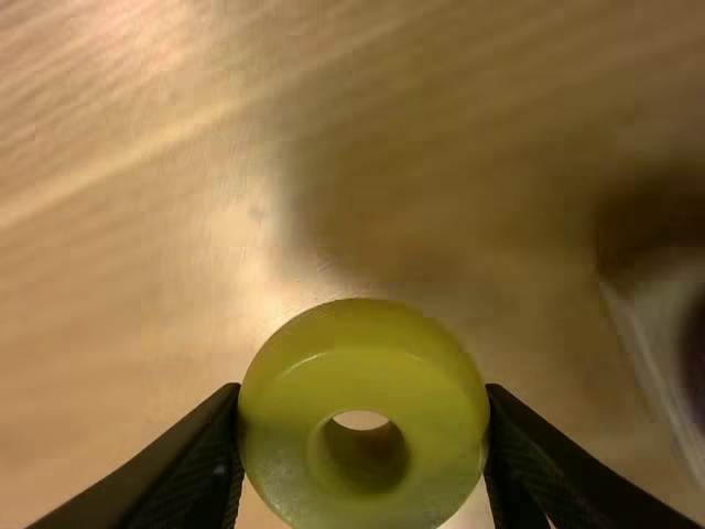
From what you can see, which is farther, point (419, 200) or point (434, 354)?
point (419, 200)

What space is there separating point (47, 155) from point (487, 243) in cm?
13.4

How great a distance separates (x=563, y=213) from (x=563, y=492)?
0.296ft

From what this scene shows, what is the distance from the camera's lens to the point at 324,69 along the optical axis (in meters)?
0.12

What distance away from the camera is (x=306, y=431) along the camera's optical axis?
0.07 metres

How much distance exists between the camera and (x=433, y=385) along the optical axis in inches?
2.80

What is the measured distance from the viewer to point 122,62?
11.5 cm

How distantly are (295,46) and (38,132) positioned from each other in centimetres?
7.8

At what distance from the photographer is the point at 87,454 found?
16.7 centimetres

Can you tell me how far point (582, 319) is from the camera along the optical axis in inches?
5.64

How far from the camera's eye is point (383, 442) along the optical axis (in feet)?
0.29

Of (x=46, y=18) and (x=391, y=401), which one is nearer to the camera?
(x=391, y=401)

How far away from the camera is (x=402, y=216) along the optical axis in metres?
0.13

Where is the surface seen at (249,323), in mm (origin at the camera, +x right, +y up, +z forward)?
(-36, -21, 145)

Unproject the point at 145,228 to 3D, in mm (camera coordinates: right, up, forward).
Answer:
(-65, 10, 133)

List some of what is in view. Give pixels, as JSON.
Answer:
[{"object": "yellow ring", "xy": [435, 441]}]

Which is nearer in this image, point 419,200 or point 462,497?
point 462,497
